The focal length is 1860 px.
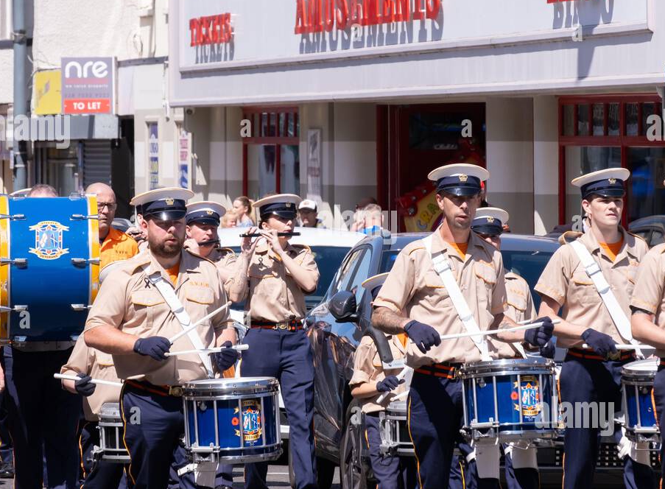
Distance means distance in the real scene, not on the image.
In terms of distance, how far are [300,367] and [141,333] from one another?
11.7 ft

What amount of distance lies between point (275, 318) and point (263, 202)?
82cm

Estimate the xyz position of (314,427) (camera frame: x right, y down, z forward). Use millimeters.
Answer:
(-120, 1247, 12634)

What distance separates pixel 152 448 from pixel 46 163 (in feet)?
104

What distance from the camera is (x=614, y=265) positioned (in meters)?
9.73

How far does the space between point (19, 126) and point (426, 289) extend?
18.6 meters

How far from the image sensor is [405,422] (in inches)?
364

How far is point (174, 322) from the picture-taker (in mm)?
8617

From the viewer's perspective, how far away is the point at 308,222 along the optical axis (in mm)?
17851

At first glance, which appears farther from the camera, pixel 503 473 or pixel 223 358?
pixel 503 473

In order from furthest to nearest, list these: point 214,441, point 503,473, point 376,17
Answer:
point 376,17
point 503,473
point 214,441

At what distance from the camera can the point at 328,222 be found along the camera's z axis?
84.0 ft

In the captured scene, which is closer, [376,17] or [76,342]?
[76,342]

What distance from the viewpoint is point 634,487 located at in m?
9.46

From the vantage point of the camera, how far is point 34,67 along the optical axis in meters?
37.0

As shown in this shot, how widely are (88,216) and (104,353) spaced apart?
69.0 inches

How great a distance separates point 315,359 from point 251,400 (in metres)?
4.46

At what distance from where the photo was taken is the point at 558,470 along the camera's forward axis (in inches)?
426

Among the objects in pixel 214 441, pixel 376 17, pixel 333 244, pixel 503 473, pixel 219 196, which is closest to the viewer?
pixel 214 441

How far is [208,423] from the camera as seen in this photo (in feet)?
27.1

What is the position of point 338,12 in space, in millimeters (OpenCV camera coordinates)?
(77, -3035, 24260)

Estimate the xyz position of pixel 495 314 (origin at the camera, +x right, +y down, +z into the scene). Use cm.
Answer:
(81, 34, 914)
